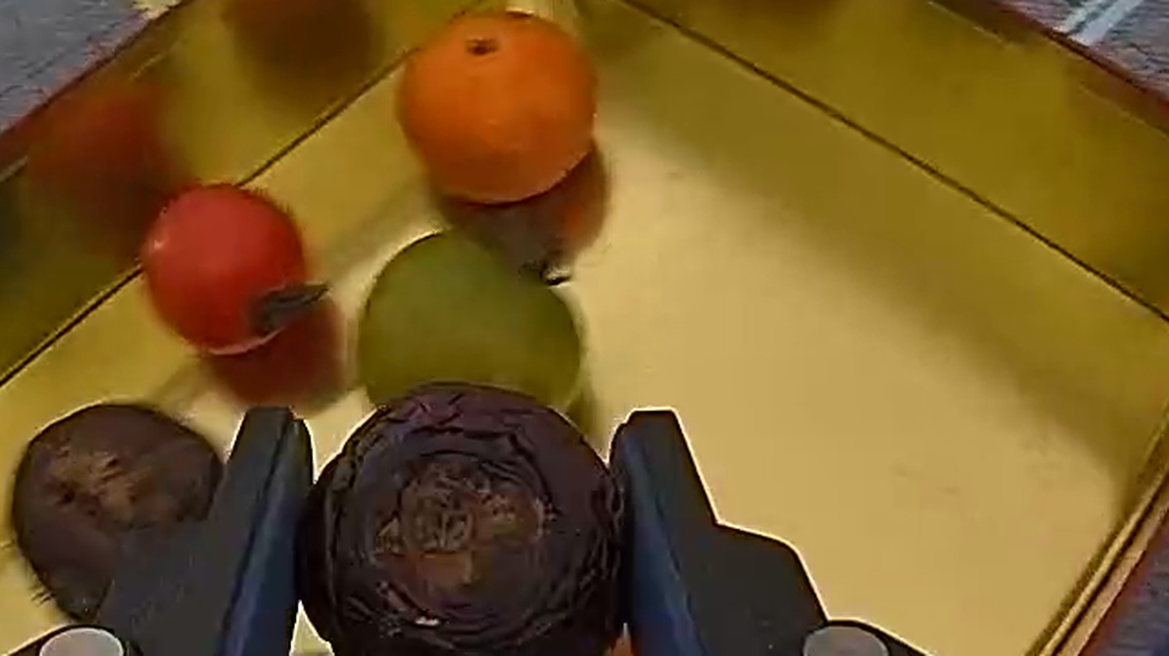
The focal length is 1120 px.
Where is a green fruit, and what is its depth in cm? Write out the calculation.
Pixel: (448, 313)
Edge pixels: (361, 318), (577, 320)
Size in pixels = √((577 − 361)² + (320 − 318)²) = 216 px
Actual size ≈ 3.3 cm
Distance from the camera = focal length × actual size / size in pixels = 1120 × 3.3 / 216 = 17.1 cm
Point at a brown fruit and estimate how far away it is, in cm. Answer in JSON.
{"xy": [104, 477], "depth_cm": 16.3}
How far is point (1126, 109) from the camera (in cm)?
14.8
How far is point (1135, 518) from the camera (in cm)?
14.7
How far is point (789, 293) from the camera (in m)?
0.192
